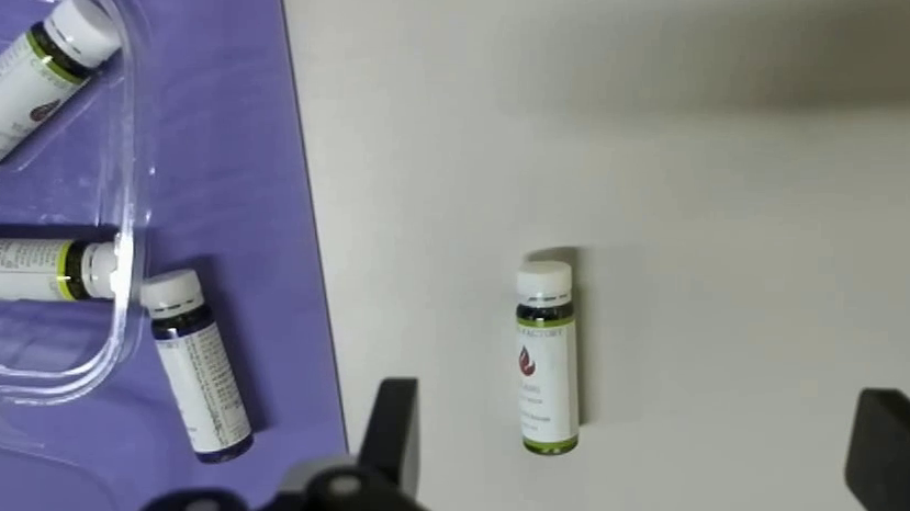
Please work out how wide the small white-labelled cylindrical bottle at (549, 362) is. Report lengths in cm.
My estimate is 2.5 cm.
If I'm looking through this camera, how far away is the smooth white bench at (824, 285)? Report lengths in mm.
Depth: 334 mm.
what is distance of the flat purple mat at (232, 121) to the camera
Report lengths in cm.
About 31.0 cm.
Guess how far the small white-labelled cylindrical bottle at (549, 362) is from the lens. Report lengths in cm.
Estimated at 31.9 cm.
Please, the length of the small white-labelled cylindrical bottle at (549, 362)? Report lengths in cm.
Best guess, 8.1 cm.
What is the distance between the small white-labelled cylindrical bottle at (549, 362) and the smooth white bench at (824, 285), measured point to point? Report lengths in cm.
roughly 12.0 cm
